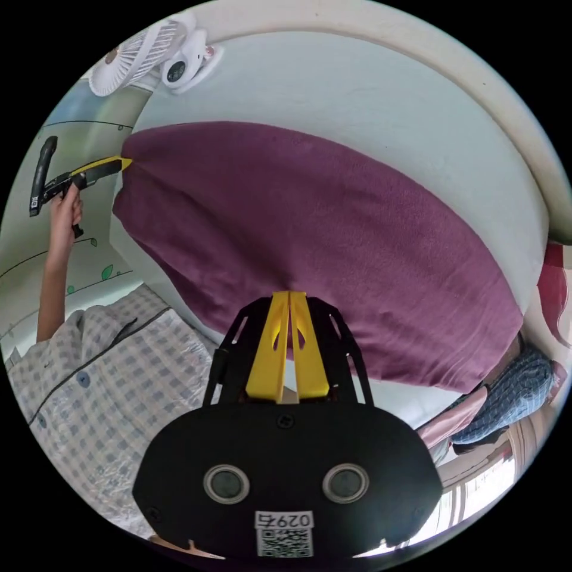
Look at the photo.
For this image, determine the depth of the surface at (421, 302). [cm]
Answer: 15.8 cm
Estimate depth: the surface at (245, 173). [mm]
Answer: 158 mm
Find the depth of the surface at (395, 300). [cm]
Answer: 16.8 cm
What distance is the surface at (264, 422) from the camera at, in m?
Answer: 0.043 m
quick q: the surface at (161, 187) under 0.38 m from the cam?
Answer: yes
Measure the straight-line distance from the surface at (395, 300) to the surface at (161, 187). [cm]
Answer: 38.2 cm
